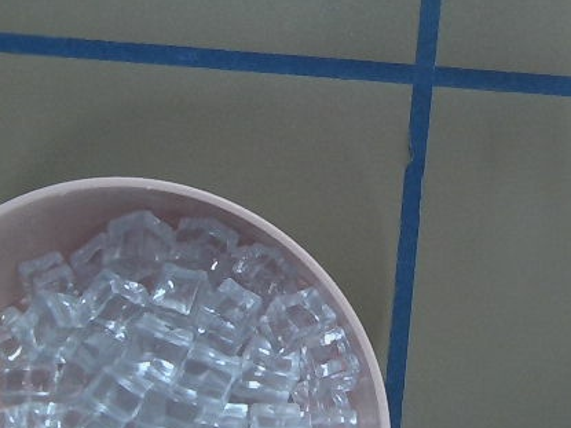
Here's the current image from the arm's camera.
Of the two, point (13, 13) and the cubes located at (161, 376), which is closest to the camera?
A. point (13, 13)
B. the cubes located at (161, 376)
B.

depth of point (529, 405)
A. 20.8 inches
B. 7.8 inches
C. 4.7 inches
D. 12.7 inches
D.

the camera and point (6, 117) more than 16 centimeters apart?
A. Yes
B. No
A.

